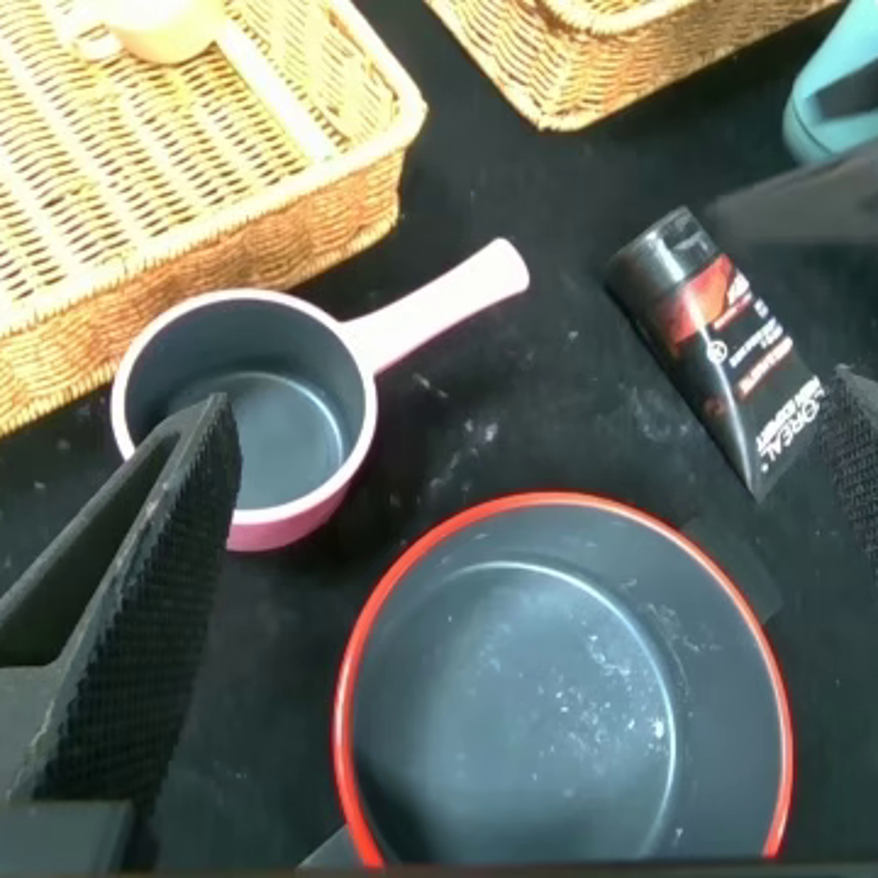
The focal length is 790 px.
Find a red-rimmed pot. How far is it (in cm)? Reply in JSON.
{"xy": [564, 708], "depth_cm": 30.5}
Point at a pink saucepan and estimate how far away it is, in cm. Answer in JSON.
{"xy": [249, 345], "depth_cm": 31.0}
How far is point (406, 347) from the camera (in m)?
0.293
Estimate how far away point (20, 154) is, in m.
0.340
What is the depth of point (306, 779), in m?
0.275
